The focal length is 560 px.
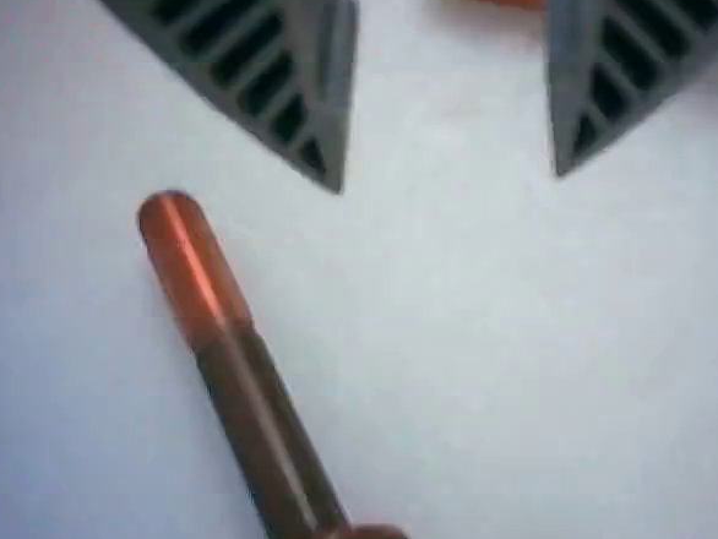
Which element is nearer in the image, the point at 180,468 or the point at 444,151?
the point at 444,151

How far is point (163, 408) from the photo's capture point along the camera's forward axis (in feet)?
0.672

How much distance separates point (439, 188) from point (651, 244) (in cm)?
6.6

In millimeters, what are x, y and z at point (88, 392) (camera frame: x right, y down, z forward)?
(-98, 45, 202)

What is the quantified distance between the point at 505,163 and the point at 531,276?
3.8 cm

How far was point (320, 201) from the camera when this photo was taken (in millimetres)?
165

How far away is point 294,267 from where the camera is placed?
17.5 cm

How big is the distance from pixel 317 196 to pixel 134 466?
5.39 inches

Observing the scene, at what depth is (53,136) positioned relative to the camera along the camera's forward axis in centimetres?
15.7

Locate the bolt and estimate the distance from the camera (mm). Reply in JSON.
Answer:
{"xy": [239, 376], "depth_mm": 151}

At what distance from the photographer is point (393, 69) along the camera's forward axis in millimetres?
147

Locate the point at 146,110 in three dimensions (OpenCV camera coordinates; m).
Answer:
(-0.059, -0.044, 0.153)

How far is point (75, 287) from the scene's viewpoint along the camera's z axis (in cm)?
18.1

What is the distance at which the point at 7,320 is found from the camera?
188mm

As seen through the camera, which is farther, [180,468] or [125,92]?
[180,468]

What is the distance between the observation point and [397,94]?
0.491 feet

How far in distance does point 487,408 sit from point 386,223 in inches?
3.17

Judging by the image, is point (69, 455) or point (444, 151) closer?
point (444, 151)
